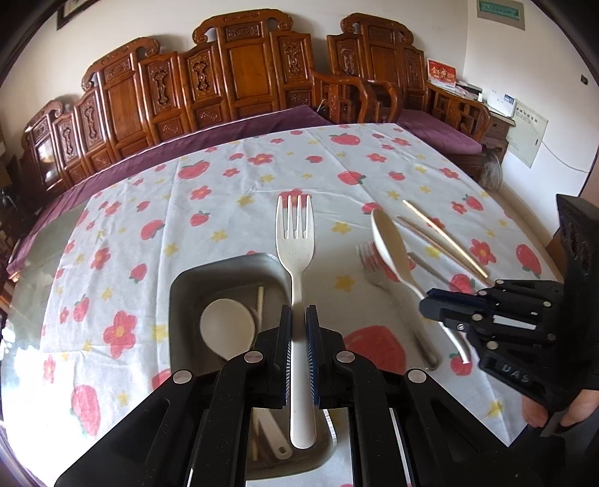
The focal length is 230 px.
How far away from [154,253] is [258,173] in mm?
249

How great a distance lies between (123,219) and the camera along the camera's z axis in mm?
381

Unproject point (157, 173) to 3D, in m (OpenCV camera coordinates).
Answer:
(-0.367, -0.211, 0.489)

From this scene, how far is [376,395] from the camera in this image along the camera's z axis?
0.193 ft

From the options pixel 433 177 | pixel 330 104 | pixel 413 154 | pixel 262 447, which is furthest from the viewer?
pixel 330 104

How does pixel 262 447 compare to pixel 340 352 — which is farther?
pixel 262 447

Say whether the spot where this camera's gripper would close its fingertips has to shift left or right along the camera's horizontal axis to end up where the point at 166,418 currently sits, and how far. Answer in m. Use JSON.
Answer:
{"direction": "left", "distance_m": 0.038}

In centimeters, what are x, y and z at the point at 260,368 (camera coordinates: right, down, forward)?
(-1.4, 4.1, 7.5)

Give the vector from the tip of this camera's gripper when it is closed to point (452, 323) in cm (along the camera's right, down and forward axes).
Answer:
(10.9, 1.4, 0.2)

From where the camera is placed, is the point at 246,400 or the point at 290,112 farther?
the point at 290,112

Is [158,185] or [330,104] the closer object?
[158,185]

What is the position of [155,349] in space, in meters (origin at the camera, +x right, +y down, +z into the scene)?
(-0.172, 0.114, 0.220)

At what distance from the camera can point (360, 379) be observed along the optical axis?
2.64 inches

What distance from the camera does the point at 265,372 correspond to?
7.5 centimetres

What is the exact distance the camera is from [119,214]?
15.57 inches

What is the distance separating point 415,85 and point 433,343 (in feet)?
5.263

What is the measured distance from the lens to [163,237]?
13.25 inches

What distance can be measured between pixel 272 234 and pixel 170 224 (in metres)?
0.190

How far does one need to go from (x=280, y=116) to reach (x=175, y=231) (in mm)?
898

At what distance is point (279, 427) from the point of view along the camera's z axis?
0.174 m

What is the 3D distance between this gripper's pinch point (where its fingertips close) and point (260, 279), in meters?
0.143

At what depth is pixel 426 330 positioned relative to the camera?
226 millimetres

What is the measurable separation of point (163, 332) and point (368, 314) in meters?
0.245

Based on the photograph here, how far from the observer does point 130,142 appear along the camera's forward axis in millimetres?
895

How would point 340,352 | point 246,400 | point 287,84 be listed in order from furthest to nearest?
point 287,84, point 340,352, point 246,400

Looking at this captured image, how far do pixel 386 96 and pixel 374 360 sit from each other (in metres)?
0.966

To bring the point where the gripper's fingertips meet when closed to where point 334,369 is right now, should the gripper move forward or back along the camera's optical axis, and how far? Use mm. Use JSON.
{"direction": "back", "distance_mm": 54}
